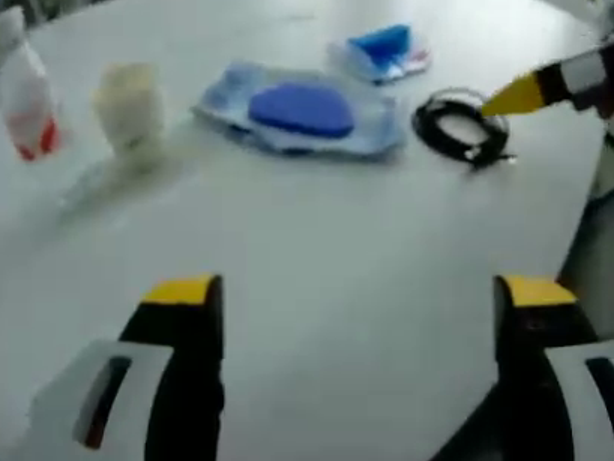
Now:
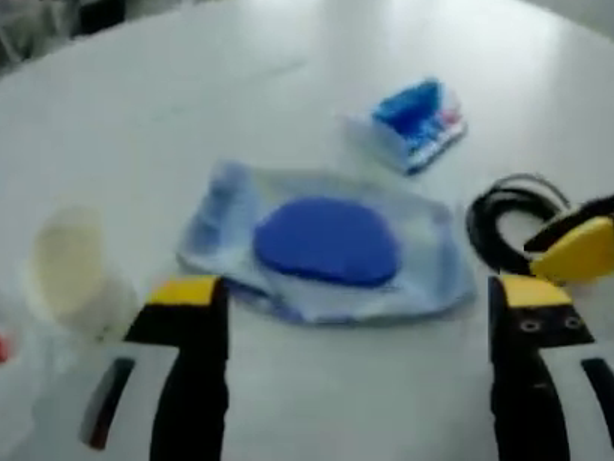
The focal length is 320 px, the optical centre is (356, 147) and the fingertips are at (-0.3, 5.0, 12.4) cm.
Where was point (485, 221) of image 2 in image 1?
[426, 114]
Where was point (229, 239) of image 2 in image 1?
[233, 104]
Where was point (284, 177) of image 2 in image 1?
[278, 73]
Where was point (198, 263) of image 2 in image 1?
[209, 112]
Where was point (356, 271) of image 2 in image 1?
[319, 125]
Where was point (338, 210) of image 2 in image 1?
[313, 92]
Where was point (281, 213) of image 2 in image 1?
[272, 90]
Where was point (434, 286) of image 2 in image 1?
[375, 140]
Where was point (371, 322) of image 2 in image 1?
[325, 153]
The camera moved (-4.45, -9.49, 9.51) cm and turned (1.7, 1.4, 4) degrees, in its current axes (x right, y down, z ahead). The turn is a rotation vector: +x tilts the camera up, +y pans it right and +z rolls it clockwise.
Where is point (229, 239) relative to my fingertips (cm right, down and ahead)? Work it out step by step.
Match in image 1: (233, 104)
Lens distortion: too large to triangulate
Depth by eye ≈ 21.3 cm
Right of the camera ≈ -9.3 cm
Down from the camera ≈ 6.7 cm
From the fingertips = (right, down, depth) - fingertips = (-9.3, 6.7, 21.3) - (-0.3, 5.0, 12.4) = (-9.0, 1.7, 8.9) cm
Between the fingers? no
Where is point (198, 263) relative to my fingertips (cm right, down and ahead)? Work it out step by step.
Match in image 1: (209, 112)
Lens distortion: too large to triangulate
Depth by eye ≈ 19.3 cm
Right of the camera ≈ -11.0 cm
Down from the camera ≈ 8.1 cm
From the fingertips = (right, down, depth) - fingertips = (-11.0, 8.1, 19.3) - (-0.3, 5.0, 12.4) = (-10.7, 3.1, 6.9) cm
Between the fingers? no
